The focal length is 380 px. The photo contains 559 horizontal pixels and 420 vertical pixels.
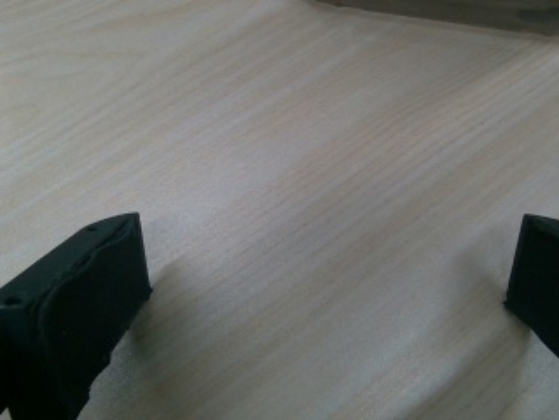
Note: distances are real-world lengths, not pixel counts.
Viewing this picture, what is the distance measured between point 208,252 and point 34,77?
96 millimetres

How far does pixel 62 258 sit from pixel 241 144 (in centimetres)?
6.8

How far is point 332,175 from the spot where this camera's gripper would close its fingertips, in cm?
1.9

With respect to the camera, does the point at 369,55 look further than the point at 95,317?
Yes

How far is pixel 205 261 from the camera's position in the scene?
0.11m

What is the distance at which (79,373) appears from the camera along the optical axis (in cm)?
6.4

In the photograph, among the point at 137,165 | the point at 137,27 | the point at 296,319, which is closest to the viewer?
the point at 296,319

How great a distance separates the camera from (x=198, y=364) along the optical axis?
95 mm

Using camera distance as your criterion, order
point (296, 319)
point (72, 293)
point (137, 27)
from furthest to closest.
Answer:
1. point (137, 27)
2. point (296, 319)
3. point (72, 293)

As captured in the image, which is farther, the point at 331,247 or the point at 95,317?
the point at 331,247

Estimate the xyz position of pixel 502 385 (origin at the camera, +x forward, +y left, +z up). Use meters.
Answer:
(0.090, -0.054, -0.043)

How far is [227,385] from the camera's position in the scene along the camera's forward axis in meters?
0.09

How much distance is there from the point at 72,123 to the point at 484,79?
0.14 metres

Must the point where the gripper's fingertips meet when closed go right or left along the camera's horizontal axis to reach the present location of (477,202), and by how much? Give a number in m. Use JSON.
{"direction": "right", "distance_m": 0.046}

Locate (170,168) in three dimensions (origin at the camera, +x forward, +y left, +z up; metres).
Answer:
(0.120, 0.034, 0.013)

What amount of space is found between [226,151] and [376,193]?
0.161ft

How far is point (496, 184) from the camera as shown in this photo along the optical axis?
4.47 inches

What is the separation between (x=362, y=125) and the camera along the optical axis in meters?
0.12

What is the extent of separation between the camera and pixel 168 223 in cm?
11.2

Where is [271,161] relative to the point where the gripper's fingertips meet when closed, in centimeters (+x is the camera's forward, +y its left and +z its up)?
(0.7, 1.6, 2.3)

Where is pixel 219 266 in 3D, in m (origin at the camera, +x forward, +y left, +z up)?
(0.106, 0.017, -0.016)

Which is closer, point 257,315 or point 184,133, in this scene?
point 257,315

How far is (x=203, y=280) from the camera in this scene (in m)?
0.10

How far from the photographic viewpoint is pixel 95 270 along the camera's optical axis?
6.9 cm

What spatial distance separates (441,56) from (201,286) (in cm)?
11.6

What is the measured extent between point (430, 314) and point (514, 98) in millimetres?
83

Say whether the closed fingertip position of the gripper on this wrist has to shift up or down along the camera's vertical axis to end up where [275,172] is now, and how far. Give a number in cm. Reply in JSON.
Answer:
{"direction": "up", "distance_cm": 1.9}
